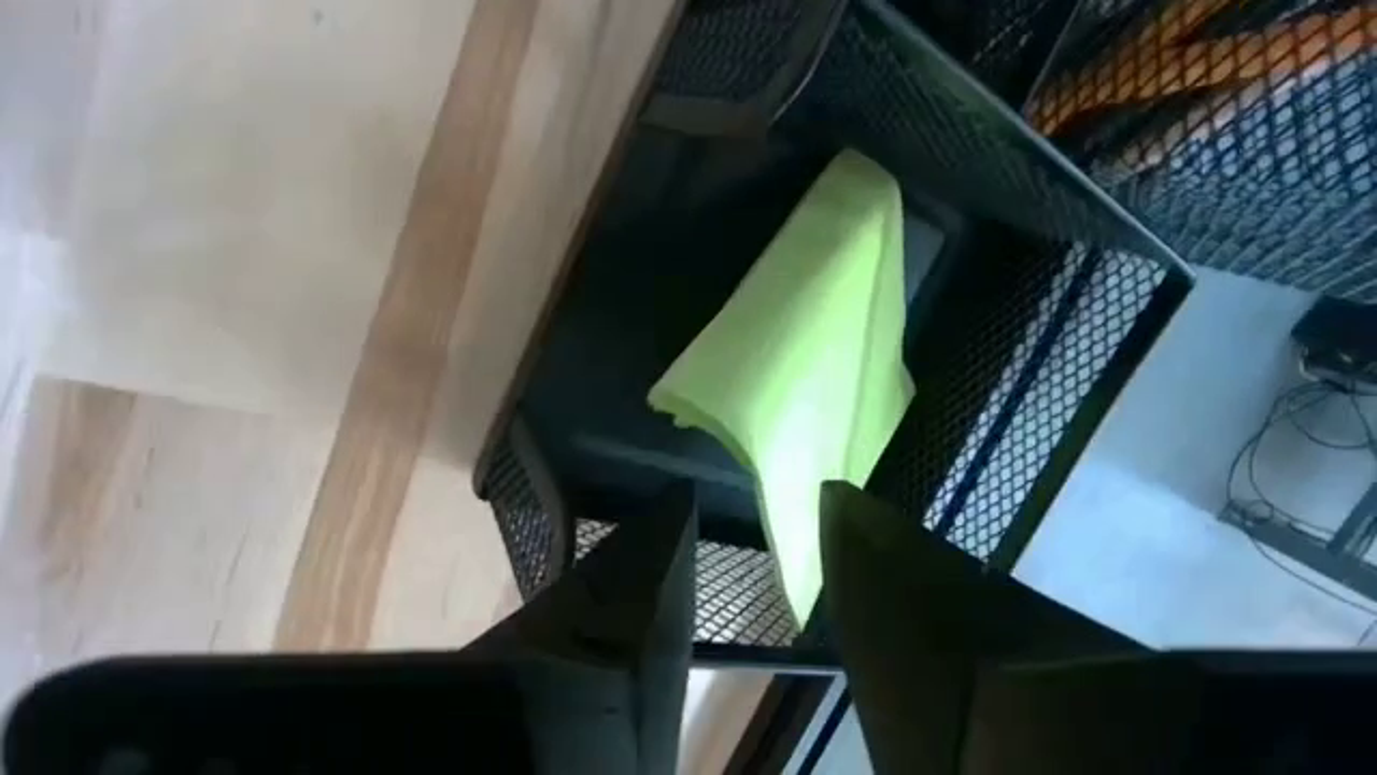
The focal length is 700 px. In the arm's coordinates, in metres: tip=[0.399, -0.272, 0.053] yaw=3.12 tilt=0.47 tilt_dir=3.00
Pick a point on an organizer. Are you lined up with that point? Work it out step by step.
Organizer: pixel (1048, 291)
Spot straight below the gripper: (635, 381)
Error right in the picture ≈ 0.103 m
Error up in the picture ≈ 0.013 m
Picture right, in the arm's axes = (cos(yaw), sin(yaw)) = (cos(3.12), sin(3.12)) = (-1.000, 0.022)
Picture up, in the arm's axes = (-sin(yaw), cos(yaw)) = (-0.022, -1.000)
Move = error right × picture right + error up × picture up = 0.103 × (-1.000, 0.022) + 0.013 × (-0.022, -1.000) = (-0.103, -0.011) m
New position = tip + move = (0.399, -0.272) + (-0.103, -0.011) = (0.296, -0.283) m
Distance to move = √((-0.103)² + (-0.011)²) = 0.104 m
Lined up (within 0.02 m)? 0.104 ≥ 0.02, so no
